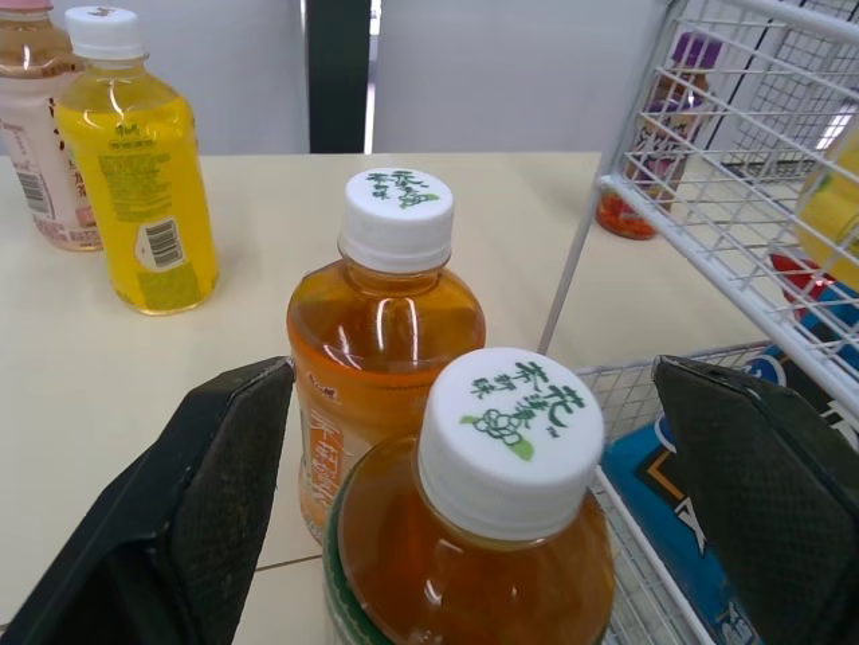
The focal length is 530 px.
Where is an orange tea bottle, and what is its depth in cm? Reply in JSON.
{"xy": [466, 536], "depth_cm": 8.7}
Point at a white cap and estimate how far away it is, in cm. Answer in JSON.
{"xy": [102, 32], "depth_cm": 23.3}
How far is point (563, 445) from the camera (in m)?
0.08
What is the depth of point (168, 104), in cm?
26.0
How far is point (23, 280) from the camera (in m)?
0.33
